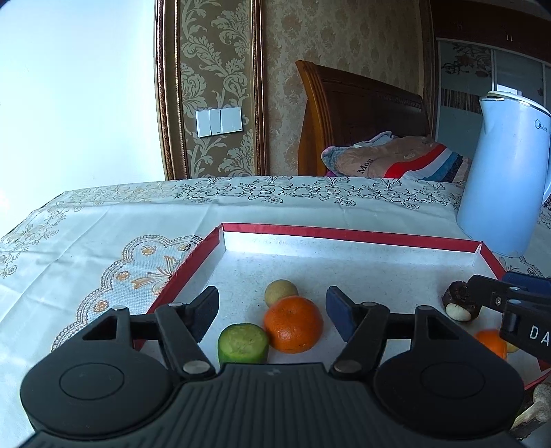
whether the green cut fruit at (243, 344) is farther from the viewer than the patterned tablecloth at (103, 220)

no

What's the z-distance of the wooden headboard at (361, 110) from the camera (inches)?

49.0

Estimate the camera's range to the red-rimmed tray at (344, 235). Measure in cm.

26.8

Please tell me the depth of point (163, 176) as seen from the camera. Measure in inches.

30.3

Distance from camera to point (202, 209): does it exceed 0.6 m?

no

